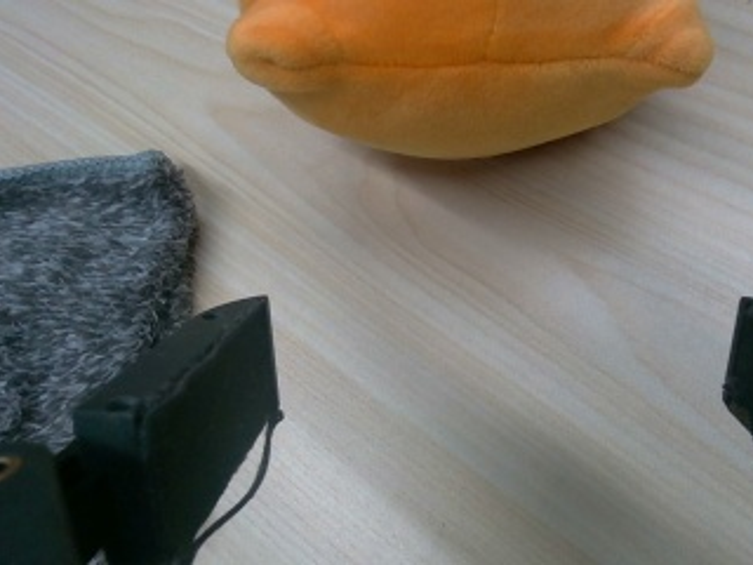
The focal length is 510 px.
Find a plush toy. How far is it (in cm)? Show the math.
Location: (476, 71)
Opposite edges: (250, 80), (695, 80)
Size in the image = 695 − 250 = 445 px
True size ≈ 10.6 cm
Depth = focal length × true size / size in the image = 510 × 10.6 / 445 = 12.1 cm
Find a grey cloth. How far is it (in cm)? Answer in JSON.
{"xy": [57, 283], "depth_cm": 17.0}
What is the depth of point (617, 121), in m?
0.181
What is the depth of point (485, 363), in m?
0.156
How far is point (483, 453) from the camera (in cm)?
14.7
